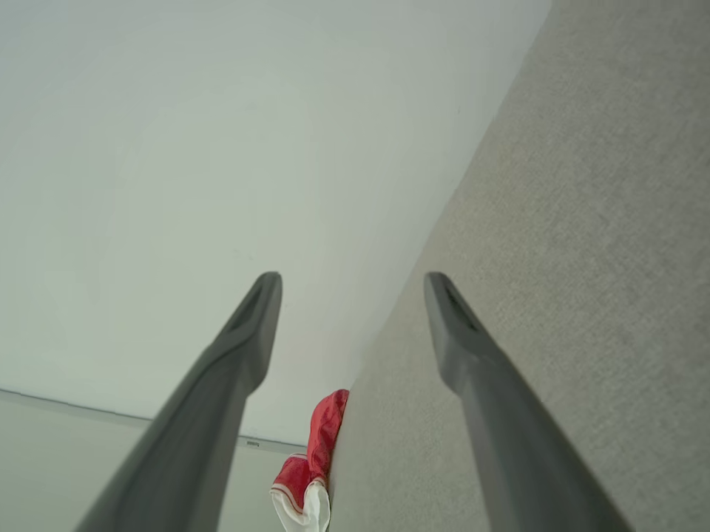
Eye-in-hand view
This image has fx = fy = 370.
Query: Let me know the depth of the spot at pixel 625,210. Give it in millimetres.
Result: The spot at pixel 625,210 lies at roughly 179 mm from the camera.
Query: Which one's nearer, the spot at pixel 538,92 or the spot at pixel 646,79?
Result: Depth-wise, of the spot at pixel 538,92 and the spot at pixel 646,79, the nearer is the spot at pixel 646,79.
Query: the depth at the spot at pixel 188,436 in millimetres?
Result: The z-distance from the camera to the spot at pixel 188,436 is 63 mm.
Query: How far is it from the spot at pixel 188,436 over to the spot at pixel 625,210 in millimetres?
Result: As the crow flies, the spot at pixel 188,436 to the spot at pixel 625,210 is 210 mm.
